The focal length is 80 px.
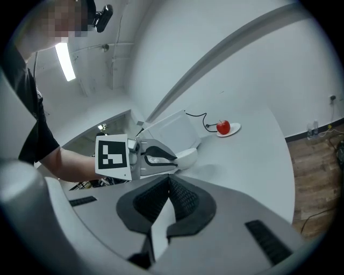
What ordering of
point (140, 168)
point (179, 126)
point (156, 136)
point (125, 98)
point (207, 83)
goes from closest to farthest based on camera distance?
point (140, 168)
point (156, 136)
point (179, 126)
point (207, 83)
point (125, 98)

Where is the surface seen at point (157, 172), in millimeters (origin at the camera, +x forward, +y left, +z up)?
(189, 32, -90)

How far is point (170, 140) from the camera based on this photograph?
38.6cm

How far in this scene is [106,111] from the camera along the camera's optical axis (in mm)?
2165

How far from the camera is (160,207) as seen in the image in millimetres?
77

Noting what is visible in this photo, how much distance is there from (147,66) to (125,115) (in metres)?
3.367

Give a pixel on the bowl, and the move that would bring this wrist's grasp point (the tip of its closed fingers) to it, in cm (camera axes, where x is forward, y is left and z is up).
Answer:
(187,156), offset (10.9, -5.2, -0.5)

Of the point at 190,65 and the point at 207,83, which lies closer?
the point at 190,65

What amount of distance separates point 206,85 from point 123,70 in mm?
2476

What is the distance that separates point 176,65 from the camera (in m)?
1.010

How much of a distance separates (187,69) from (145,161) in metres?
1.303

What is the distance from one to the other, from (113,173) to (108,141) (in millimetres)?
60

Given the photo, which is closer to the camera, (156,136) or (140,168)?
(140,168)

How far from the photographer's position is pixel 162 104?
1913mm

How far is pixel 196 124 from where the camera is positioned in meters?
1.531

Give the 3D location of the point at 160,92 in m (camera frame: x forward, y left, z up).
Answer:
(1.571, 0.212, 0.881)

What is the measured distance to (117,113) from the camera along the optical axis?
236.0 cm

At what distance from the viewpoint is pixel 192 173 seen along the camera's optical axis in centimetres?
31.9
